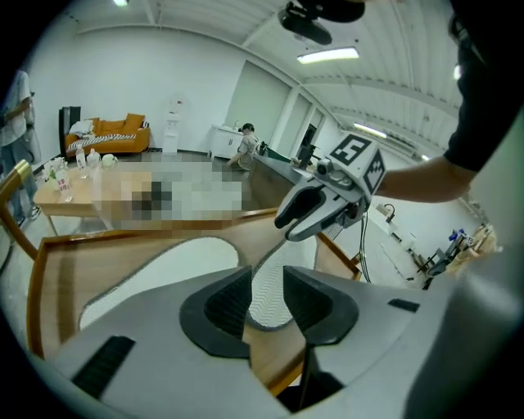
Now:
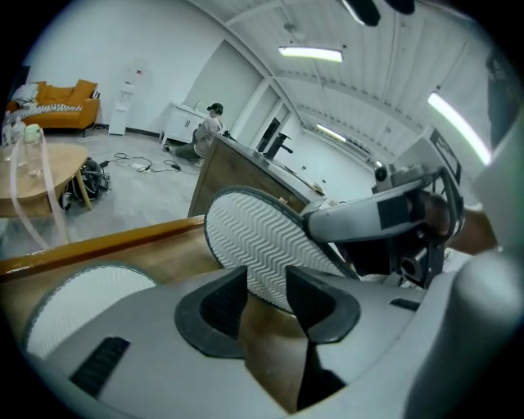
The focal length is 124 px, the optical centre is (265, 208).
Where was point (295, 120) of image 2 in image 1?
[332, 123]
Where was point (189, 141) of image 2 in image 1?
[234, 157]
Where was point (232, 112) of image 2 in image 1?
[269, 125]
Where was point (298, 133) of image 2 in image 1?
[337, 135]
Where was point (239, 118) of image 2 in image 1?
[276, 129]
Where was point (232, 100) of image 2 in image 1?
[267, 113]
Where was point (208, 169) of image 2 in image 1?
[252, 183]
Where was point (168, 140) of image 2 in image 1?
[215, 158]
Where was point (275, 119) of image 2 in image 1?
[311, 125]
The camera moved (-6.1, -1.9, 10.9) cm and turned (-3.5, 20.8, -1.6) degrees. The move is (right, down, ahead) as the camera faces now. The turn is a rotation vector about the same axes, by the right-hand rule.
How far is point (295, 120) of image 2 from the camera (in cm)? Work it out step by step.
In image 1: (332, 123)
Lens distortion: too large to triangulate
Depth: about 417.3 cm
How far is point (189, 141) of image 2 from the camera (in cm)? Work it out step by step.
In image 1: (234, 157)
Lens distortion: too large to triangulate
Depth: about 201.7 cm
